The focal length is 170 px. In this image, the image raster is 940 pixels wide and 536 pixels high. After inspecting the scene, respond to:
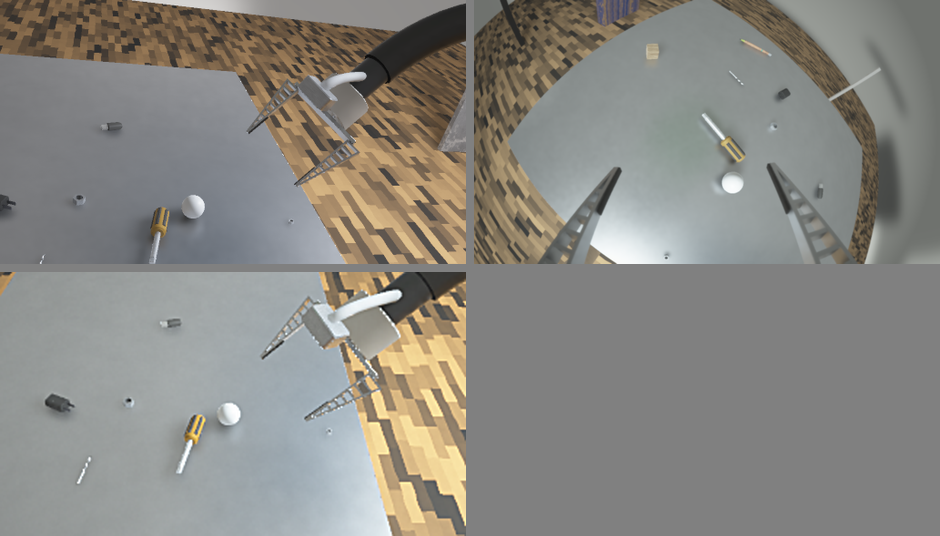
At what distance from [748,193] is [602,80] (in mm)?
412

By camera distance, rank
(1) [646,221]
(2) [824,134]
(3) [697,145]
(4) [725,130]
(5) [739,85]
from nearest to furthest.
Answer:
(1) [646,221], (3) [697,145], (4) [725,130], (5) [739,85], (2) [824,134]

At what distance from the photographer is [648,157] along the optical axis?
0.301m

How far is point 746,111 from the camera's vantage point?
419 mm

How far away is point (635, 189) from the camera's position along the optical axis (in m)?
0.272

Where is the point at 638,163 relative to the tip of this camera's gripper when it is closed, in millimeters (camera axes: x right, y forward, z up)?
(-117, 181, -33)

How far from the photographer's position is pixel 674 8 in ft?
1.578

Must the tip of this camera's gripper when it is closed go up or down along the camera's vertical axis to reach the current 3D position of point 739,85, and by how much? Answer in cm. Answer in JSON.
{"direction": "up", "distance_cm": 15.3}

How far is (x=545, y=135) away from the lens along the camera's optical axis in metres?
0.230

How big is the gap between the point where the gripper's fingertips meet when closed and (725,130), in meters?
0.276

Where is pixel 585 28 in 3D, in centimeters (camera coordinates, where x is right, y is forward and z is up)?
(-132.1, 124.1, 112.9)

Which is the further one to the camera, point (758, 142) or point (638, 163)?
point (758, 142)

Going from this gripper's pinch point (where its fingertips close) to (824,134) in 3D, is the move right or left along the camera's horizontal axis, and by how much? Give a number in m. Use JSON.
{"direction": "right", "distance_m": 0.457}

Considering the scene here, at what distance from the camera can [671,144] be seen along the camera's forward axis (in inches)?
12.79

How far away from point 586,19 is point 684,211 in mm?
2228

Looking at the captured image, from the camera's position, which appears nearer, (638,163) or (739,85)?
(638,163)

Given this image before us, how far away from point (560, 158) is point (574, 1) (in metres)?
2.657

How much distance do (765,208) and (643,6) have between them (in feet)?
7.772

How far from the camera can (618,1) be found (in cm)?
119.4

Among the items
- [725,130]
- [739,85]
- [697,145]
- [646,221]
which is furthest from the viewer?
[739,85]

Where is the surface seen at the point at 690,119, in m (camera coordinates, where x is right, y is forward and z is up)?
(-0.036, 0.357, 0.026)

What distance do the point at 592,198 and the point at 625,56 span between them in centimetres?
37.5

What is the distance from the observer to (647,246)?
0.243 m

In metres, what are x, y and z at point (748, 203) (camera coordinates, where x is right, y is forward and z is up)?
(0.091, 0.339, -0.157)

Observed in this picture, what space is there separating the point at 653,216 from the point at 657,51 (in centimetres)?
35.6

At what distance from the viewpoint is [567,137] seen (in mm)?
250
